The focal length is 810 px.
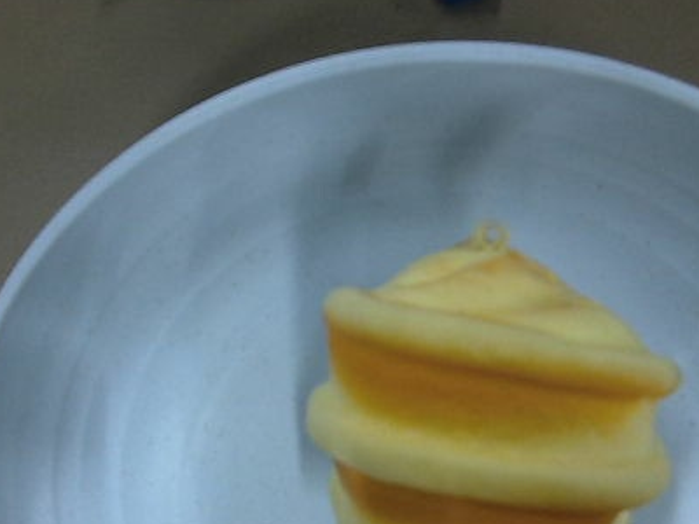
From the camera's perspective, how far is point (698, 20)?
0.511ft

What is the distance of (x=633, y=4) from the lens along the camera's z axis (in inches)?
6.14

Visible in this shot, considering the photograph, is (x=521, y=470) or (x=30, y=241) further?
(x=30, y=241)

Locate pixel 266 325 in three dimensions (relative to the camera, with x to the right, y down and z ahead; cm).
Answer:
(-1.8, 1.4, 17.7)

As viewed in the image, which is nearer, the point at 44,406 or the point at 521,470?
the point at 521,470

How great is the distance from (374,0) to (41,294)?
87 millimetres

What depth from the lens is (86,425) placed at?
0.574 ft

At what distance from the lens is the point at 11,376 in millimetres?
162

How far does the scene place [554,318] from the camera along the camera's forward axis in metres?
0.124

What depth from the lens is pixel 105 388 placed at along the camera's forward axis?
17.5 cm

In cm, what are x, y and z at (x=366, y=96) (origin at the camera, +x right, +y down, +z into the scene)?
(0.3, -3.0, 14.9)

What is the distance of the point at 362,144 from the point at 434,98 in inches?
0.68

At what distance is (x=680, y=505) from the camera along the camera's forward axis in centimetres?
17.6

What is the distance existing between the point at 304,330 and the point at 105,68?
69 mm

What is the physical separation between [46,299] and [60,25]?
5.8 cm

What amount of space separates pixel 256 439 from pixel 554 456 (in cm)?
8.3

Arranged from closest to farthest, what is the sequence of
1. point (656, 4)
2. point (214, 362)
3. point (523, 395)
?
point (523, 395) < point (656, 4) < point (214, 362)

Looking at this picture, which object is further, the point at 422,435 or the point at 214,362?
the point at 214,362

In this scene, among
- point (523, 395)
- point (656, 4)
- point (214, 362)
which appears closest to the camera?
point (523, 395)

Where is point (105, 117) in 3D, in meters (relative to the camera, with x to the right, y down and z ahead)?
(-0.051, -0.030, 0.172)

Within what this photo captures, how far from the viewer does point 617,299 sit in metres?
0.167

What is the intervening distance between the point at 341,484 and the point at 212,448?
60mm

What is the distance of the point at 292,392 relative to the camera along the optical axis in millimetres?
179
